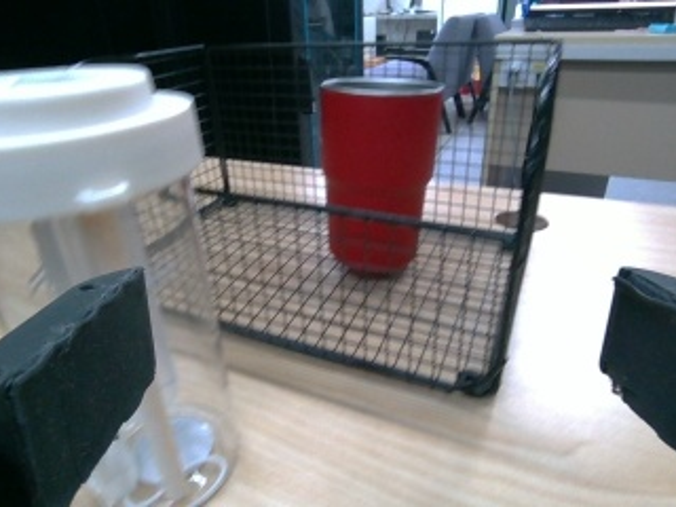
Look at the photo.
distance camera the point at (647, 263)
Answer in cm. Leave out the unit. 36.8
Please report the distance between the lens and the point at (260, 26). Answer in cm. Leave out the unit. 137.6
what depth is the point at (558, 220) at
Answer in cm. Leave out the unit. 44.7
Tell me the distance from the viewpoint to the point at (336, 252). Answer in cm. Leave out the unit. 35.6
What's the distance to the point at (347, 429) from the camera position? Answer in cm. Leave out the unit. 23.6
